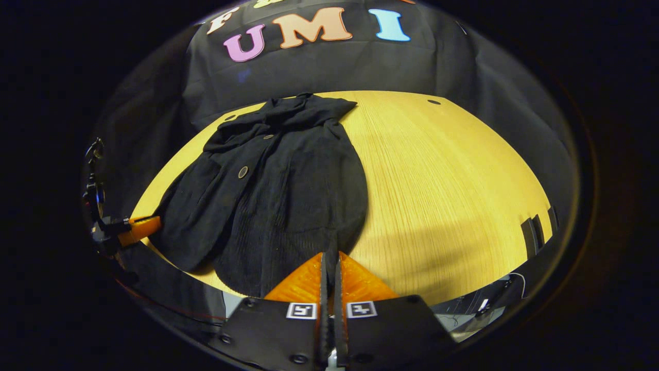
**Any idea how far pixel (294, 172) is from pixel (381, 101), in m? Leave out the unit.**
0.444

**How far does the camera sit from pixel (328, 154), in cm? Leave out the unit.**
23.5

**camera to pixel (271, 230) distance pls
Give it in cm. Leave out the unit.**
16.1

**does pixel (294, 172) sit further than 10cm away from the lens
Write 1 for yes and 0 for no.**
1

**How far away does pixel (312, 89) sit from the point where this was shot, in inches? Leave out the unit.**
28.1

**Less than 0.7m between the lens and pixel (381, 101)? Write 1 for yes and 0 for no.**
1

